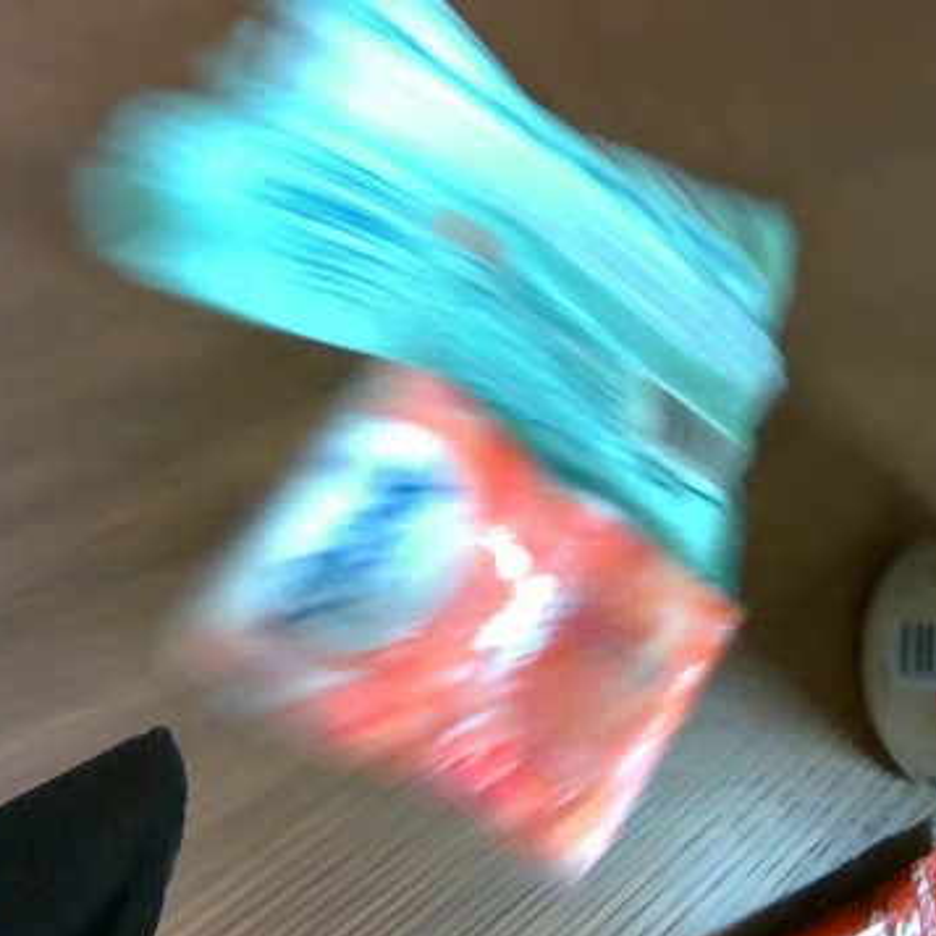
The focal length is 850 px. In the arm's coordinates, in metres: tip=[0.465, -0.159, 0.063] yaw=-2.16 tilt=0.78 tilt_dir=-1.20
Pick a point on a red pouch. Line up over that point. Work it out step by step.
Red pouch: at (447, 617)
Where the gripper would land: (444, 733)
Offset right in the picture ≈ -0.001 m
Offset up in the picture ≈ 0.018 m
Picture right, in the arm's axes = (cos(yaw), sin(yaw)) = (cos(-2.16), sin(-2.16)) = (-0.556, -0.831)
Picture up, in the arm's axes = (-sin(yaw), cos(yaw)) = (0.831, -0.556)
Move = offset right × picture right + offset up × picture up = -0.001 × (-0.556, -0.831) + 0.018 × (0.831, -0.556) = (0.016, -0.009) m
New position = tip + move = (0.465, -0.159) + (0.016, -0.009) = (0.481, -0.168) m
Distance to move = √(0.016² + (-0.009)²) = 0.018 m
Lined up before the move (within 0.02 m)? 0.018 < 0.02, so yes
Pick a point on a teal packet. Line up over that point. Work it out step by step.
Teal packet: at (352, 195)
Where the gripper would land: (444, 733)
Offset right in the picture ≈ -0.021 m
Offset up in the picture ≈ 0.084 m
Picture right, in the arm's axes = (cos(yaw), sin(yaw)) = (cos(-2.16), sin(-2.16)) = (-0.556, -0.831)
Picture up, in the arm's axes = (-sin(yaw), cos(yaw)) = (0.831, -0.556)
Move = offset right × picture right + offset up × picture up = -0.021 × (-0.556, -0.831) + 0.084 × (0.831, -0.556) = (0.081, -0.029) m
New position = tip + move = (0.465, -0.159) + (0.081, -0.029) = (0.546, -0.188) m
Distance to move = √(0.081² + (-0.029)²) = 0.086 m
Lined up before the move (within 0.02 m)? 0.086 ≥ 0.02, so no
